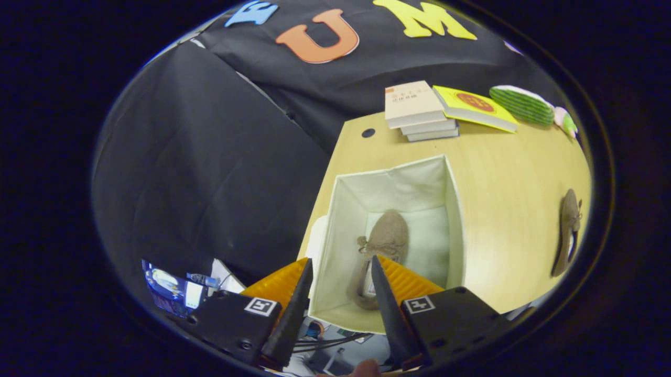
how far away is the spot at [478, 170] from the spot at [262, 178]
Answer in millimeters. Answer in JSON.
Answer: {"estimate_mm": 882}
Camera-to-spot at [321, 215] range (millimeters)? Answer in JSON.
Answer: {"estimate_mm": 508}
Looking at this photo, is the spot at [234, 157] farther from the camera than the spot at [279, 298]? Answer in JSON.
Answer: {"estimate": true}
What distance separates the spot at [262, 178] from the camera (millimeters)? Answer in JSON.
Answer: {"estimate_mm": 788}
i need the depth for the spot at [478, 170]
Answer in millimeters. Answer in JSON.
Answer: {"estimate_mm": 315}
